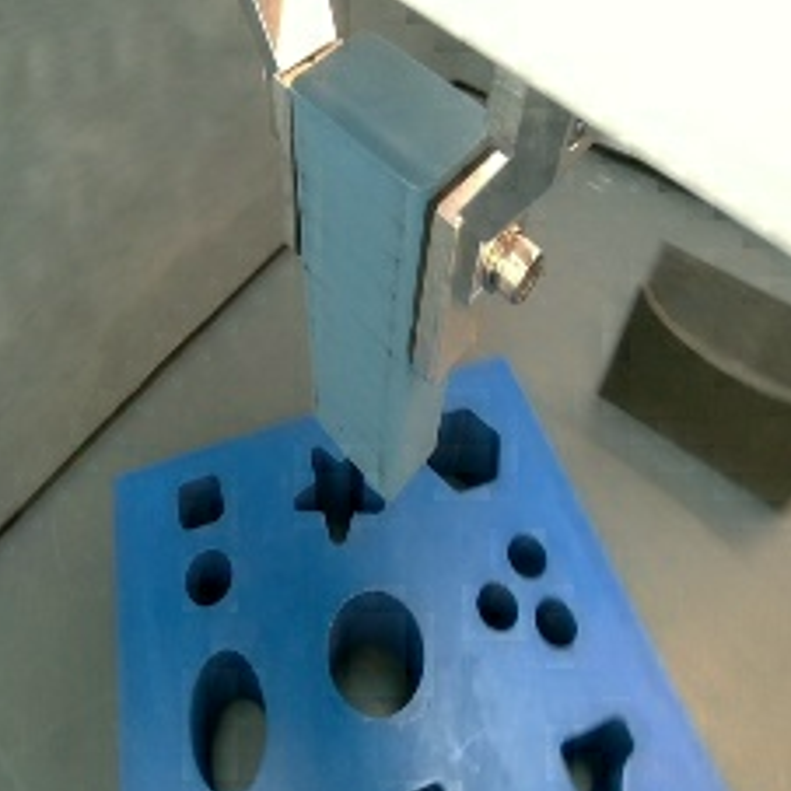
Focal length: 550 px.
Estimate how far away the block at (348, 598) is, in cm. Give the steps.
Actual size ≈ 23.5 cm
Edge pixels: (120, 598), (624, 598)
Size in pixels = 624 - 120 = 504 px
Depth = focal length × actual size / size in pixels = 550 × 23.5 / 504 = 25.6 cm
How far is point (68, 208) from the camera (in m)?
0.357
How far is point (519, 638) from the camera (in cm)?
24.5
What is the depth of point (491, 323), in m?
0.416
